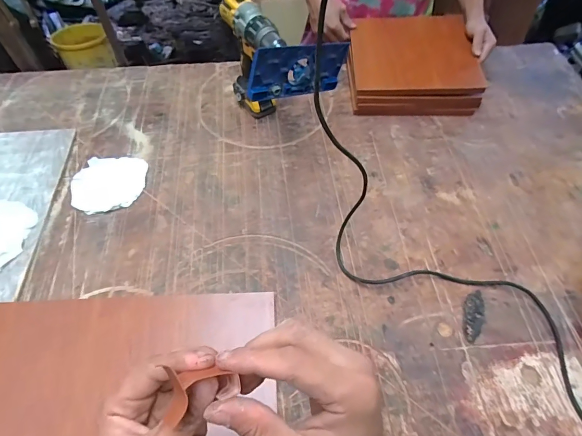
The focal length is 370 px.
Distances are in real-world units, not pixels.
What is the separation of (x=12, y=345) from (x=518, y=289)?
0.83m

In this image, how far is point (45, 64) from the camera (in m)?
2.07

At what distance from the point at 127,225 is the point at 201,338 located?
0.962 ft

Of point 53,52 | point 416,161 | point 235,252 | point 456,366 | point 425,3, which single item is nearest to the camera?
point 456,366

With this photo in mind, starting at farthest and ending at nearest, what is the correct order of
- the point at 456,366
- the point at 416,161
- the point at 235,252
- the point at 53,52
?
the point at 53,52, the point at 416,161, the point at 235,252, the point at 456,366

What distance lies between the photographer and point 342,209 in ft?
2.43

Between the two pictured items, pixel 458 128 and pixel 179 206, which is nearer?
pixel 179 206

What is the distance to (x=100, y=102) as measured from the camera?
0.91 metres

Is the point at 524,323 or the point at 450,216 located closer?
the point at 524,323

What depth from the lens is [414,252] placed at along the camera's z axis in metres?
0.69

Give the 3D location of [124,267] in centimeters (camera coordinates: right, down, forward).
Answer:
(-30.7, 9.1, 66.9)

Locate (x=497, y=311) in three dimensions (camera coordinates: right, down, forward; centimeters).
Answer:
(34.8, 15.8, 62.6)

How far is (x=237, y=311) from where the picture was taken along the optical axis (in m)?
0.59

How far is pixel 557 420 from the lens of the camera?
53.9 cm

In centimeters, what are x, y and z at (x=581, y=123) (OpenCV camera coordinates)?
(67.8, -22.1, 87.2)

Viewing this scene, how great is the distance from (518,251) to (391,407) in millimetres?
377

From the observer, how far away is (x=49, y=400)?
1.685ft

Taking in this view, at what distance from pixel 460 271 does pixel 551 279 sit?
157 millimetres

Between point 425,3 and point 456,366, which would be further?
point 425,3

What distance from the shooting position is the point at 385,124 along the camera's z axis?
0.90 meters

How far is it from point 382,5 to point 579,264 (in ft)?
2.42

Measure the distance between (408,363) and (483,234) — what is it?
29.9cm

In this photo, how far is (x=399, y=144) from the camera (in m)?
0.86
